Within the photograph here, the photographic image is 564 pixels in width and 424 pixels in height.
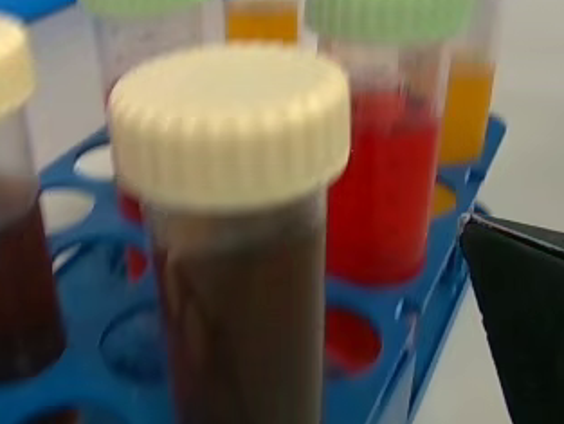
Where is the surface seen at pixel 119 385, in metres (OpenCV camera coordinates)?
(-0.034, 0.037, 0.147)

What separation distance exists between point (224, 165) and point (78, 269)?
0.344 feet

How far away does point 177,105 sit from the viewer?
0.310 feet

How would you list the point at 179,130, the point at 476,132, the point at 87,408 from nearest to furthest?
1. the point at 179,130
2. the point at 87,408
3. the point at 476,132

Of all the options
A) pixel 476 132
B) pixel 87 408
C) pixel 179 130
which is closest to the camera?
pixel 179 130

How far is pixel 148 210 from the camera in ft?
0.332

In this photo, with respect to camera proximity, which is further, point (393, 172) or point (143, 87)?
point (393, 172)

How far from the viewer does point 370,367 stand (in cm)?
15.4

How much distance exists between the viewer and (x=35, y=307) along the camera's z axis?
5.79 inches

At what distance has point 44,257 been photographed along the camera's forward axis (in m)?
0.147

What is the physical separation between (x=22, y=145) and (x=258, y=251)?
0.193 ft

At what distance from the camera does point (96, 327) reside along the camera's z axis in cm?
16.3

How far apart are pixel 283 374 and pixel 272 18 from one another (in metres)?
0.151

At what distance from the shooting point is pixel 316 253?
0.109 meters

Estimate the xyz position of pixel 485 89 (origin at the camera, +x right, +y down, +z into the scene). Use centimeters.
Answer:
(6.0, -3.7, 22.6)

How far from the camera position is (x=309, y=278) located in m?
0.114

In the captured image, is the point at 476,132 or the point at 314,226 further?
the point at 476,132

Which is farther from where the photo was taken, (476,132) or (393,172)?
(476,132)

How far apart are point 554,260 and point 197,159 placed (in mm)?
43

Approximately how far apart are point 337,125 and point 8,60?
2.44 inches

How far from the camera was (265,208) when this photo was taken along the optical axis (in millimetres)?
97

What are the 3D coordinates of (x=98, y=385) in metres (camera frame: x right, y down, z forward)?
(-0.039, 0.037, 0.147)

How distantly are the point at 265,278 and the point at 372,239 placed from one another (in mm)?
68
